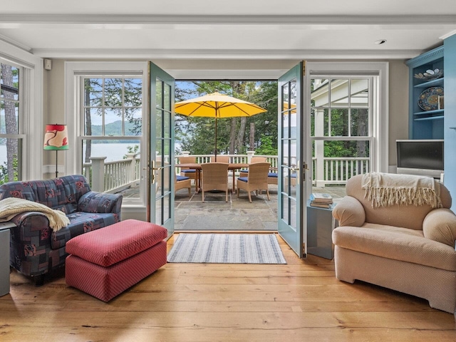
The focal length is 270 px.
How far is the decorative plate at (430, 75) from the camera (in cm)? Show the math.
Endpoints: (414, 77), (442, 70)
Physical size ≈ 36.0 cm
Size in the image = sqrt((442 - 414)^2 + (77 - 70)^2) = 29 px
Distance = focal length * physical size / size in the image = 270 * 36.0 / 29 = 335.2 cm
